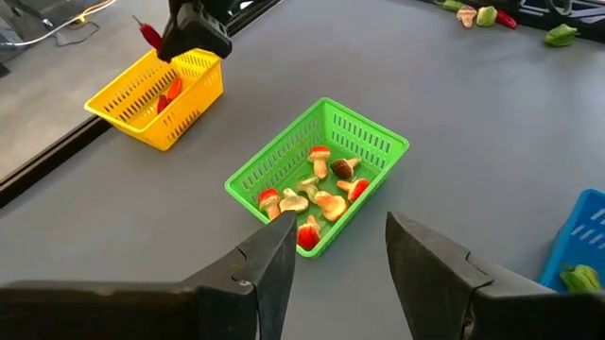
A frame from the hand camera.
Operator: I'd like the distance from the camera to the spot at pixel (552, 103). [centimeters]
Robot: The depth is 38.1 cm.
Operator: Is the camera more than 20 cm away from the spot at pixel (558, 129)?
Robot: Yes.
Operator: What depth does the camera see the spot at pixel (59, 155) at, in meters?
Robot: Roughly 0.406 m.
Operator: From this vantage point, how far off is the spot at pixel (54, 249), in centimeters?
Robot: 33.9 cm, roughly.
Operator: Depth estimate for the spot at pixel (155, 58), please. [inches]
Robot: Somewhere near 17.4 in.
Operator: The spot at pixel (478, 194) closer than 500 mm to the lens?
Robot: Yes.
